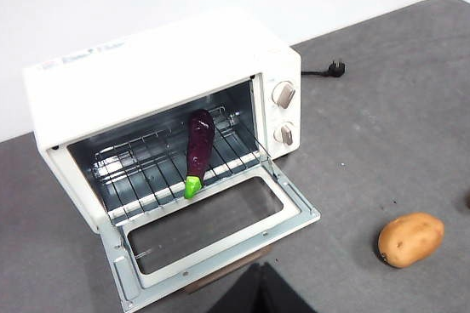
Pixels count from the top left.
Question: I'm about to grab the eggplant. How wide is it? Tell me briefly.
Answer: Something like 3.3 cm.

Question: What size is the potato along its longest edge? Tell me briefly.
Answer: Maybe 9.2 cm.

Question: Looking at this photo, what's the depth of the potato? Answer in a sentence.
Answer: It's 50.7 cm away.

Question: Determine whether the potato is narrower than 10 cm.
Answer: yes

